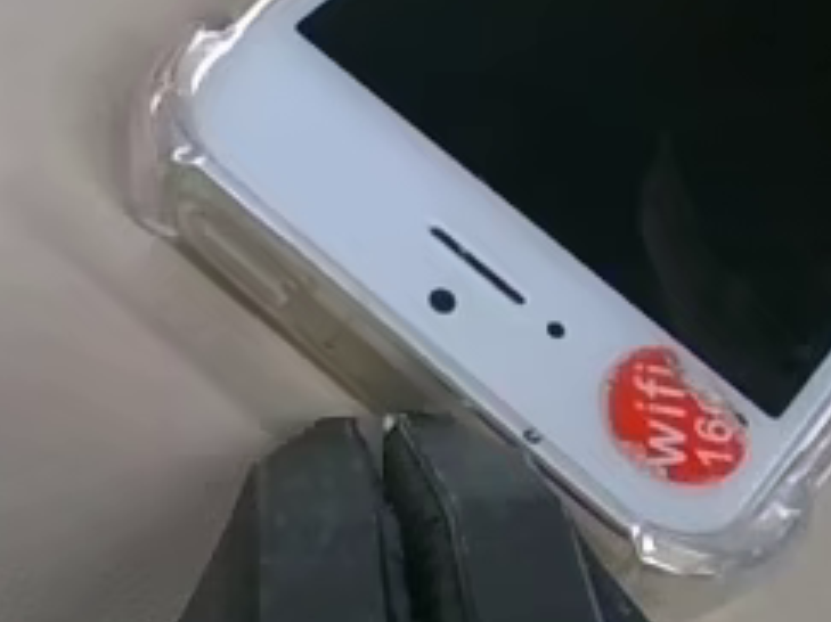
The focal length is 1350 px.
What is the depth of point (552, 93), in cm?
11.4
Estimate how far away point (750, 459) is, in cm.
10.4
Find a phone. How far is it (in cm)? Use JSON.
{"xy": [637, 128], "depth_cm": 11.4}
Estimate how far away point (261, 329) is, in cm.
11.3
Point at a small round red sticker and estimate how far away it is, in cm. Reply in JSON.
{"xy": [675, 432], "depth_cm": 10.4}
